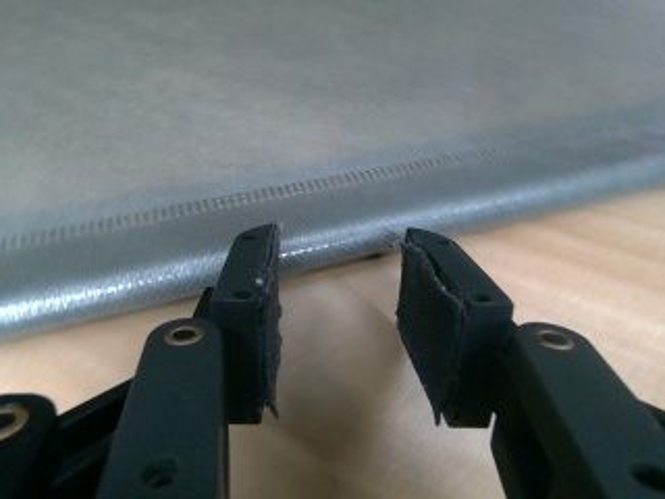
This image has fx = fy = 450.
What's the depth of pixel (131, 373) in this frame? Roughly 0.082 m
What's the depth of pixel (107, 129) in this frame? Roughly 0.111 m
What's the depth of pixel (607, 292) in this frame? Roughly 0.127 m
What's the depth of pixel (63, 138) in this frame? Roughly 0.107 m
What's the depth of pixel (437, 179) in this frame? Roughly 0.122 m
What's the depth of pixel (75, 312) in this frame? Roughly 0.085 m
